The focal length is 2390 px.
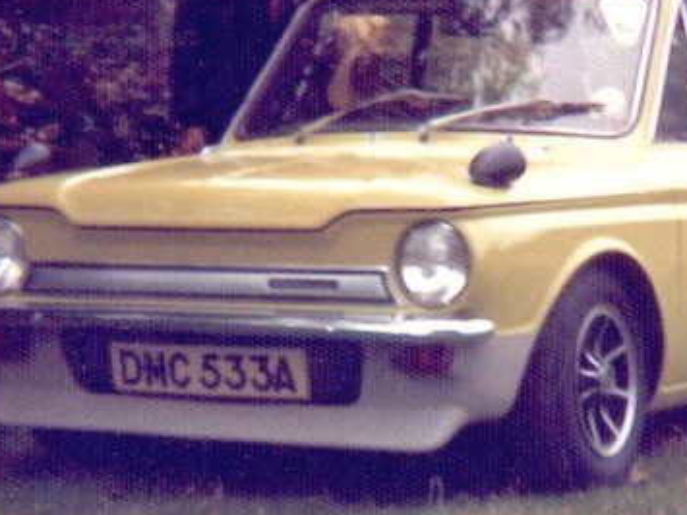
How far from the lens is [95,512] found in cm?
658

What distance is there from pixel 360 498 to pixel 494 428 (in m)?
0.50

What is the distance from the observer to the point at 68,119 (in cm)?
997

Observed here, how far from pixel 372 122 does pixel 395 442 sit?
1515 mm

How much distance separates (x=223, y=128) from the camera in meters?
8.70

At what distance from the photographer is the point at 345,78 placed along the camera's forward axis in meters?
7.96

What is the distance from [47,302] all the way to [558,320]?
1481 mm

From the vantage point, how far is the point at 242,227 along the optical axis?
663 centimetres

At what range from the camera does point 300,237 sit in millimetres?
6562

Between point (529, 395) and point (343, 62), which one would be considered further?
point (343, 62)

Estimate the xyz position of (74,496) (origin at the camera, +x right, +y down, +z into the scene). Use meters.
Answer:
(-0.76, 0.68, 6.83)

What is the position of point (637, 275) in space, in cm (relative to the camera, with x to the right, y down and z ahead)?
(88, 6, 714)

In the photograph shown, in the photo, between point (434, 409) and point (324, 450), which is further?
point (324, 450)

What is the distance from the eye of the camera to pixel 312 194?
21.6 ft

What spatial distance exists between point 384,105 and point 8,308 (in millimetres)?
1479

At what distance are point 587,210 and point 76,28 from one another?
394cm

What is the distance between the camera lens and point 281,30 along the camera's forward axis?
8.69 m

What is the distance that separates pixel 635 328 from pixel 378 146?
0.97m

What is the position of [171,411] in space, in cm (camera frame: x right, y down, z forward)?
(-49, 43, 680)

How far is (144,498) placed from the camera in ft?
22.2
